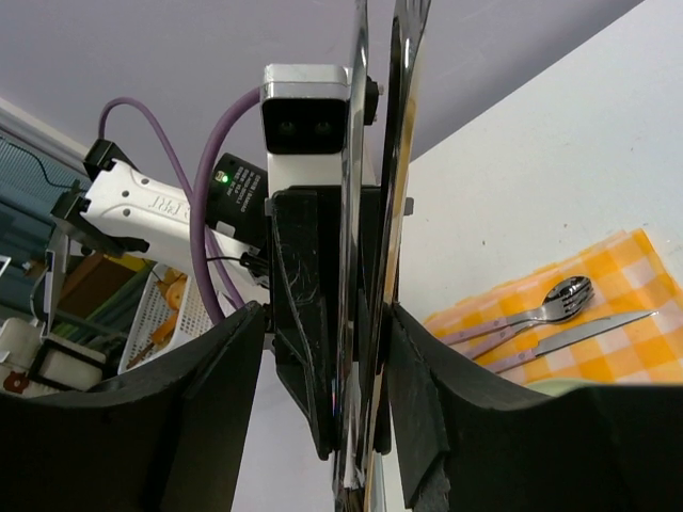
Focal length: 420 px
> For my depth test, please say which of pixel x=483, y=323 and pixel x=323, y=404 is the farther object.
pixel x=483, y=323
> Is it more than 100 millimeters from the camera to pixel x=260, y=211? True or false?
true
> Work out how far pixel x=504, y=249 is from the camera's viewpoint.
roughly 546 millimeters
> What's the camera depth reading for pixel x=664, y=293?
roughly 390 millimeters
